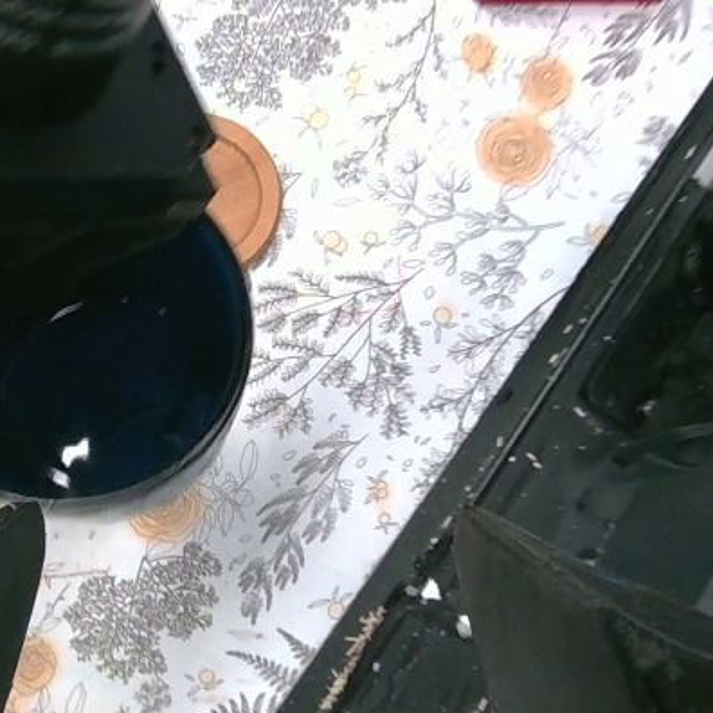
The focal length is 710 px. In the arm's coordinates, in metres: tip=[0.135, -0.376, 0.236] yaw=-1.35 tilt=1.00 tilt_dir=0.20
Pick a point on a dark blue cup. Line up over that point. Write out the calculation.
Dark blue cup: at (96, 404)
Spot straight below the gripper: (246, 523)
Error right in the image: about -0.046 m
Error up in the image: about 0.036 m
Image right, in the arm's axes = (cos(yaw), sin(yaw)) = (cos(-1.35), sin(-1.35)) = (0.219, -0.976)
Image up, in the arm's axes = (-sin(yaw), cos(yaw)) = (0.976, 0.219)
Move = error right * image right + error up * image up = -0.046 * (0.219, -0.976) + 0.036 * (0.976, 0.219) = (0.025, 0.053) m
New position = tip + move = (0.135, -0.376) + (0.025, 0.053) = (0.160, -0.323) m
Length of the move = sqrt(0.025^2 + 0.053^2) = 0.059 m
Lined up already (within 0.02 m)? 0.059 >= 0.02, so no
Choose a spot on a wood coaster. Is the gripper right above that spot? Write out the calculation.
Wood coaster: at (243, 207)
Spot straight below the gripper: (246, 523)
Error right in the image: about -0.002 m
Error up in the image: about 0.161 m
Image right, in the arm's axes = (cos(yaw), sin(yaw)) = (cos(-1.35), sin(-1.35)) = (0.219, -0.976)
Image up, in the arm's axes = (-sin(yaw), cos(yaw)) = (0.976, 0.219)
Move = error right * image right + error up * image up = -0.002 * (0.219, -0.976) + 0.161 * (0.976, 0.219) = (0.157, 0.037) m
New position = tip + move = (0.135, -0.376) + (0.157, 0.037) = (0.292, -0.339) m
Length of the move = sqrt(0.157^2 + 0.037^2) = 0.161 m
Lined up (within 0.02 m)? 0.161 >= 0.02, so no
